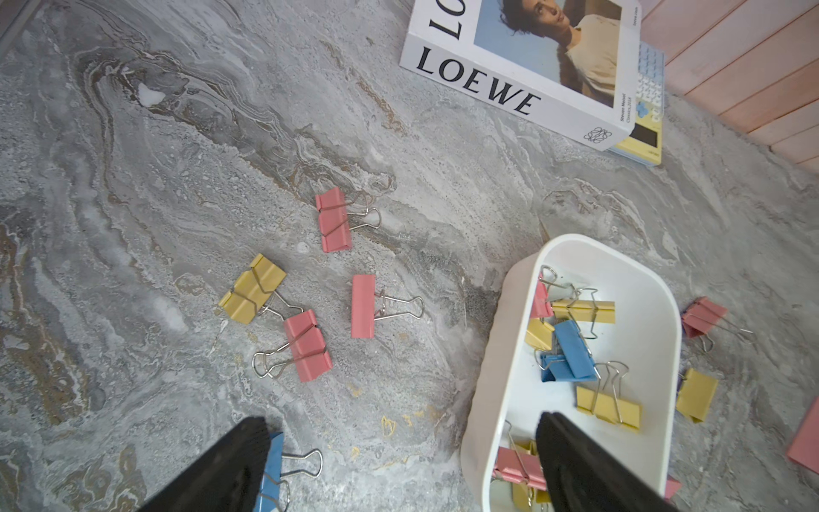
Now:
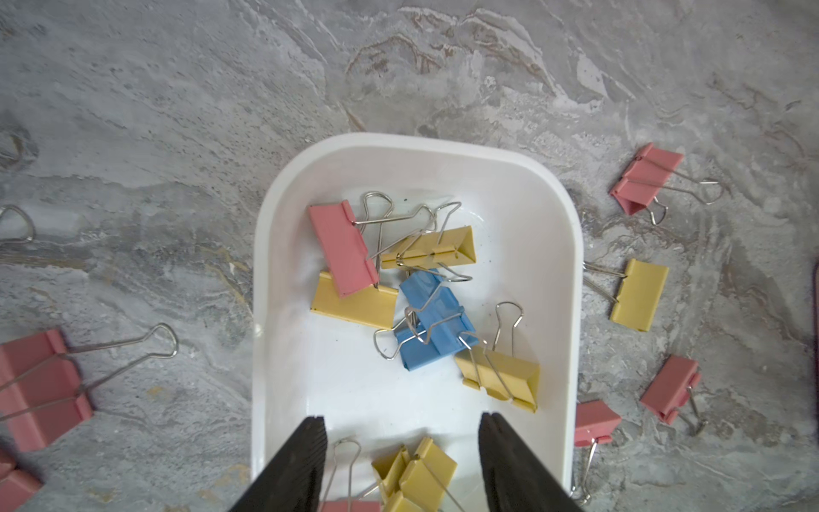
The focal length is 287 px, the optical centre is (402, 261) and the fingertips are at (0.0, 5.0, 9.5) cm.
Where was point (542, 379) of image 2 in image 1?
[644, 414]
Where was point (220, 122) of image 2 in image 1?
[478, 203]
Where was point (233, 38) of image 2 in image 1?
[495, 166]
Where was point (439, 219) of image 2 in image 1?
[584, 295]
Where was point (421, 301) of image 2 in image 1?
[570, 338]
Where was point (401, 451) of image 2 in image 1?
[533, 441]
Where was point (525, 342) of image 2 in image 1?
[629, 389]
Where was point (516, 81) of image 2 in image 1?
[628, 233]
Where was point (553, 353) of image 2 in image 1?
[656, 395]
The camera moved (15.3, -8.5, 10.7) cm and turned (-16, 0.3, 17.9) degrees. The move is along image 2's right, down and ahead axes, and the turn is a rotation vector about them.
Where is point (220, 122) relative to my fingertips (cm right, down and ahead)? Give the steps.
Same point in image 1: (478, 203)
Lens distortion: small
Without the rotation = (478, 203) rotated by (16, -0.3, -17.9) degrees = (448, 90)
Shift in x = 448 - 220 = 228 px
Pixels from centre = 448 - 402 = 46 px
Depth = (focal length * move right - pixels from centre * move ahead) / shift = (287 * 15.3 - 46 * 10.7) / 228 = (4391.1 - 492.2) / 228 = 3898.9 / 228 = 17.1 cm
Right of the camera ≈ -10.8 cm
Down from the camera ≈ -7.8 cm
Offset = (right, down, depth) - fingertips = (-10.8, -7.8, 17.1) - (0.0, 5.0, 9.5) = (-10.8, -12.8, 7.6) cm
Between the fingers? no
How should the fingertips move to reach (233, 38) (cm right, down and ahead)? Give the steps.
Same point in image 1: (495, 166)
Lens distortion: small
Without the rotation = (495, 166) rotated by (16, -0.3, -17.9) degrees = (456, 37)
Shift in x = 456 - 233 = 223 px
Pixels from centre = 456 - 402 = 54 px
Depth = (focal length * move right - pixels from centre * move ahead) / shift = (287 * 15.3 - 54 * 10.7) / 223 = (4391.1 - 577.8) / 223 = 3813.3 / 223 = 17.1 cm
Right of the camera ≈ -10.0 cm
Down from the camera ≈ -12.5 cm
Offset = (right, down, depth) - fingertips = (-10.0, -12.5, 17.1) - (0.0, 5.0, 9.5) = (-10.0, -17.5, 7.6) cm
Between the fingers? no
